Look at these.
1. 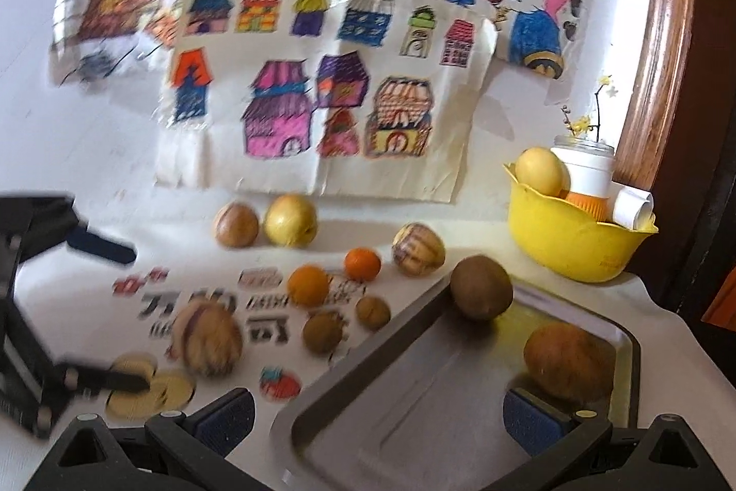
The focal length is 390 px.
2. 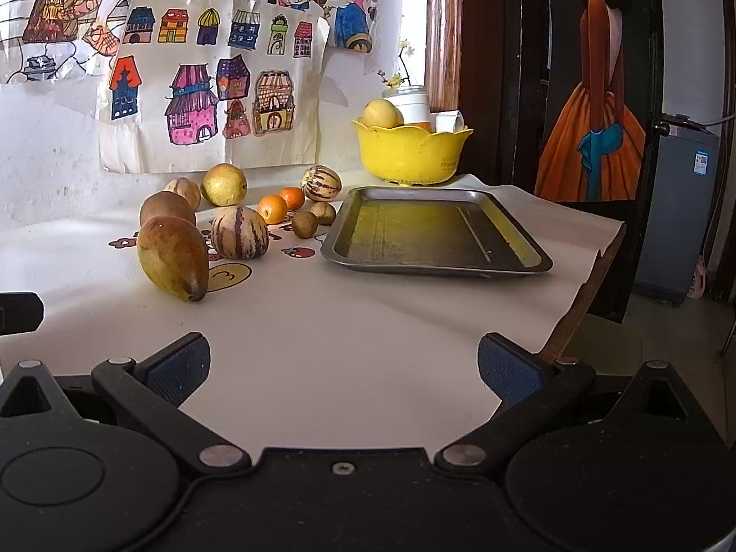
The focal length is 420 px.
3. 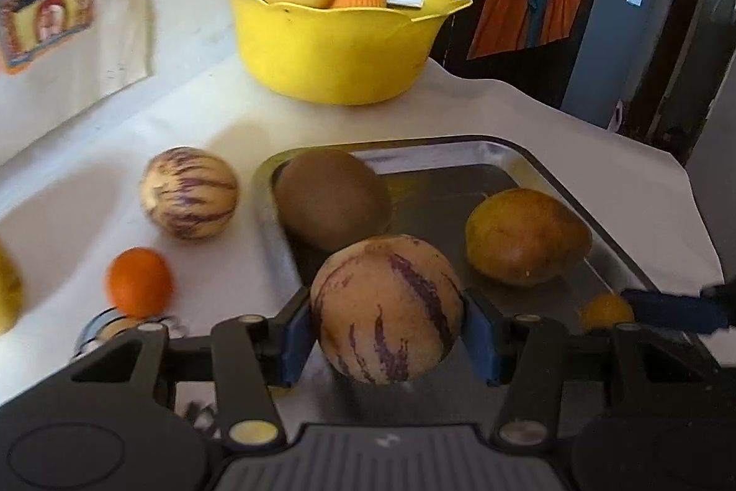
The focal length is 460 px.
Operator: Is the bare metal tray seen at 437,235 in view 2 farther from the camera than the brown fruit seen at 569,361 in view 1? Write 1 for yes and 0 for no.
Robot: 1
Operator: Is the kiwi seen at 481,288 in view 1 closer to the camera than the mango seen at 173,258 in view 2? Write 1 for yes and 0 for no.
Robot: 0
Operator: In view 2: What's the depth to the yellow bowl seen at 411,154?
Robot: about 63.6 cm
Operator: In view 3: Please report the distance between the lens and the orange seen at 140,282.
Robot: about 17.7 cm
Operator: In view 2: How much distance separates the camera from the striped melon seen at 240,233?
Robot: about 34.2 cm
